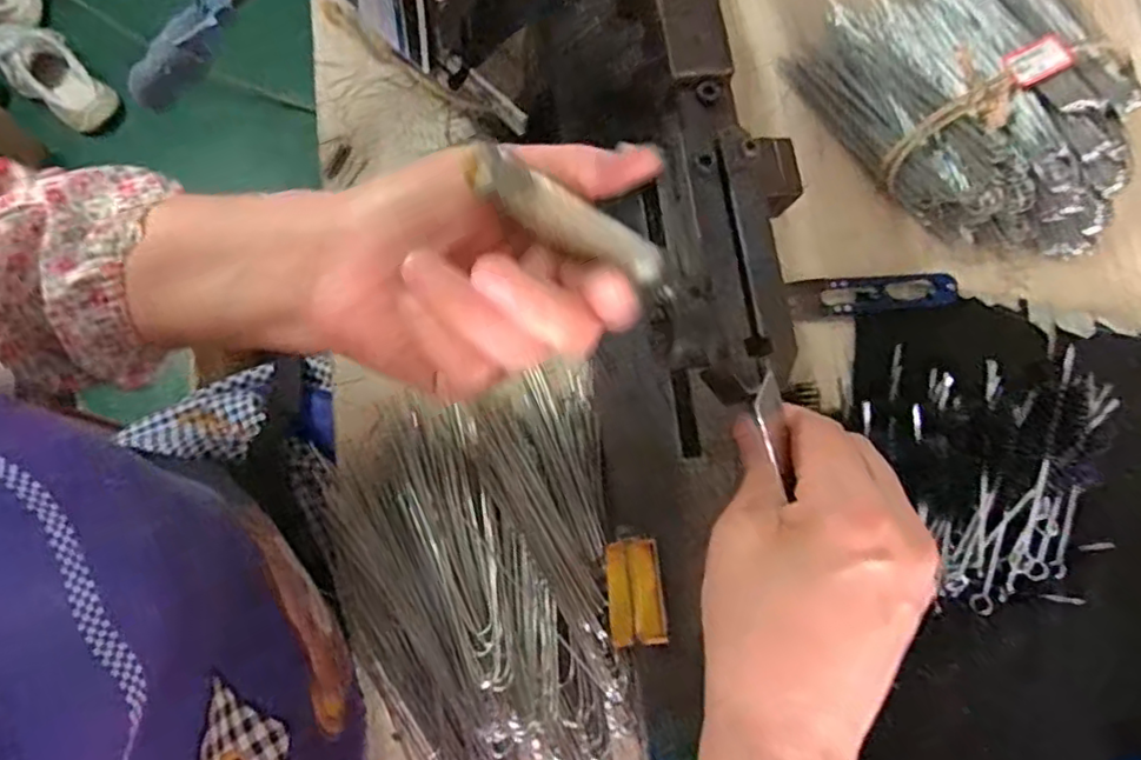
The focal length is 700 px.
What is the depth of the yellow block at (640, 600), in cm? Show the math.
Opposite edges: (630, 537), (640, 646)
Real span ≈ 5.8 cm
Span in pixels = sqrt((640 - 630)^2 + (646 - 537)^2) = 109 px
Depth = focal length * real span / span in pixels = 700 * 5.8 / 109 = 37.2 cm
